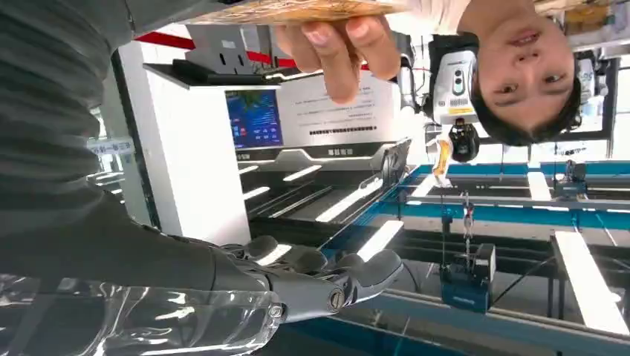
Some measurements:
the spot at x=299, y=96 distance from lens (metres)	7.33
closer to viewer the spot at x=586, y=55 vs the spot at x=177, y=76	spot at x=177, y=76
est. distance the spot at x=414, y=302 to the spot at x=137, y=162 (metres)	3.04
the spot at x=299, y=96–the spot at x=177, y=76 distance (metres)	6.32
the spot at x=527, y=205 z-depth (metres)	3.53
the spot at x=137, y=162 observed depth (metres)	3.41
